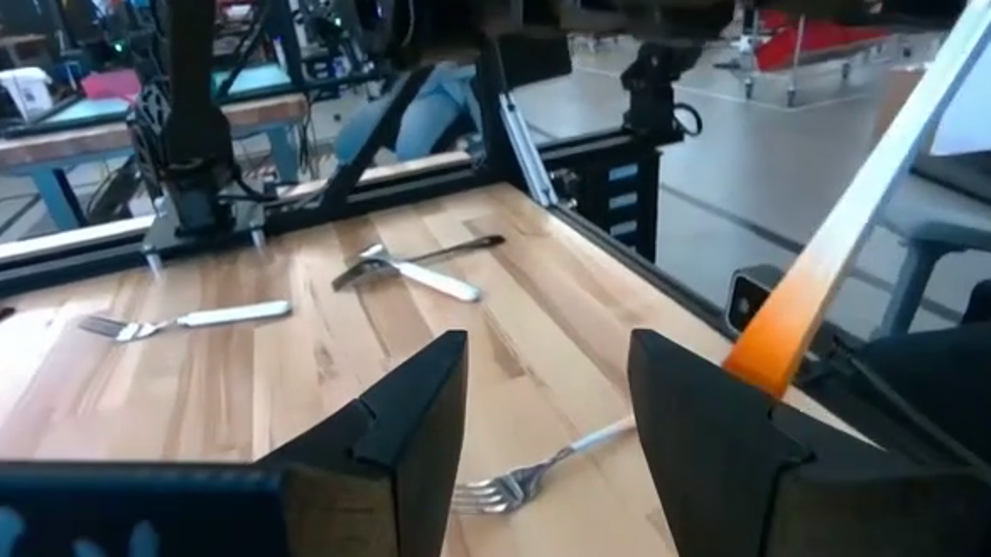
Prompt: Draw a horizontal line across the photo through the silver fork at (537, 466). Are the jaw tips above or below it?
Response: above

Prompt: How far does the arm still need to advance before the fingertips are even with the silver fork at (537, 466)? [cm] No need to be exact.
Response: 14 centimetres

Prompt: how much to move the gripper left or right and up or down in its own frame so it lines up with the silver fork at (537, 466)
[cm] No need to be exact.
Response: 1 centimetre right and 15 centimetres down

